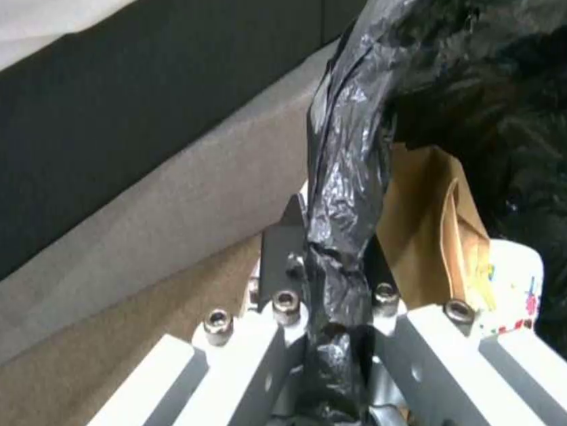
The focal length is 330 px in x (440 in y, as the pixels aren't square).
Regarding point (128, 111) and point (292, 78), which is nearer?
point (128, 111)

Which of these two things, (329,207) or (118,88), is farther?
(118,88)

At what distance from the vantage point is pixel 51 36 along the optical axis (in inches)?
7.80

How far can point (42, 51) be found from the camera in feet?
0.659

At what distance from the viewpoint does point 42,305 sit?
12.39 inches

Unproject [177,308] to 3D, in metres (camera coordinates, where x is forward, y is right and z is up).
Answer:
(0.382, -0.124, -0.085)

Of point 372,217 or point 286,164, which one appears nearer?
point 372,217

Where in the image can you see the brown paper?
[428,227]

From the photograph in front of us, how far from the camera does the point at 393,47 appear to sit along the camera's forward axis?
11.3 cm

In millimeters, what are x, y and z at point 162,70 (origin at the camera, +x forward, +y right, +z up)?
(268, -100, 87)

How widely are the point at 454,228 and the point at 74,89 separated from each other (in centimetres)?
24.9

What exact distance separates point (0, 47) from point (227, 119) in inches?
7.69

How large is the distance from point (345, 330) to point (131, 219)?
0.929ft

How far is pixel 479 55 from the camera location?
0.132 meters

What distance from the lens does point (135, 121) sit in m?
0.271

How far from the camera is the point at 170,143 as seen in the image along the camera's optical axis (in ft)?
0.994

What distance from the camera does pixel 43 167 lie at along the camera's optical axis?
0.235m
